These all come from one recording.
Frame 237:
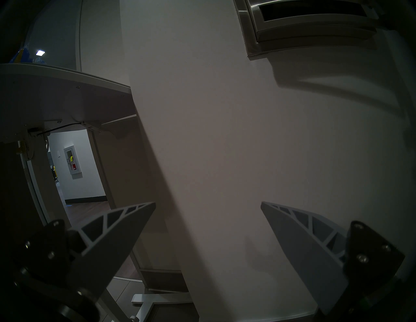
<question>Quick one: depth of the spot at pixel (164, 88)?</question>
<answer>roughly 35.0 cm</answer>
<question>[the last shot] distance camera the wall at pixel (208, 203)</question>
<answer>roughly 39.4 cm</answer>
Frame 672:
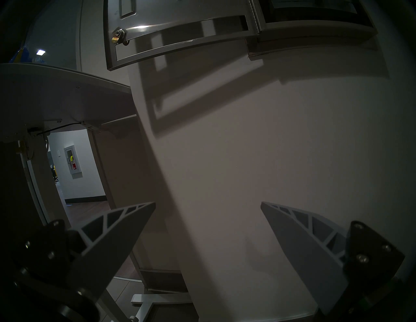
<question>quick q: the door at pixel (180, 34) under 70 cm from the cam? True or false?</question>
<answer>true</answer>
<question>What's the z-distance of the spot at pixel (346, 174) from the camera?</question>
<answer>roughly 32.4 cm</answer>
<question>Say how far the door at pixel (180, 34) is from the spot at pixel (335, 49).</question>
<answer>roughly 33.2 cm</answer>
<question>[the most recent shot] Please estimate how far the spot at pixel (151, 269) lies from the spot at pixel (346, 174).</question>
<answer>roughly 101.9 cm</answer>
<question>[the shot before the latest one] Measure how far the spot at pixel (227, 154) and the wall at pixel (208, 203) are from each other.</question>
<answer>roughly 13.3 cm</answer>
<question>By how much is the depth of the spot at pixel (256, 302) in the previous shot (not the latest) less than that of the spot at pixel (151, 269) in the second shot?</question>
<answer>39.7 cm</answer>
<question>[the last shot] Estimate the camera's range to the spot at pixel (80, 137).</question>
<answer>roughly 256.9 cm</answer>
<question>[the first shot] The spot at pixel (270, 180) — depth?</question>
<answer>roughly 35.8 cm</answer>
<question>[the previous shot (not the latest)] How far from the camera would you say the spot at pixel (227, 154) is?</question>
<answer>roughly 36.1 cm</answer>
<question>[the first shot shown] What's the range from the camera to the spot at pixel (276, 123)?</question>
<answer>roughly 33.0 cm</answer>
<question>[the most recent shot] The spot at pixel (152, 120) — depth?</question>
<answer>roughly 36.9 cm</answer>
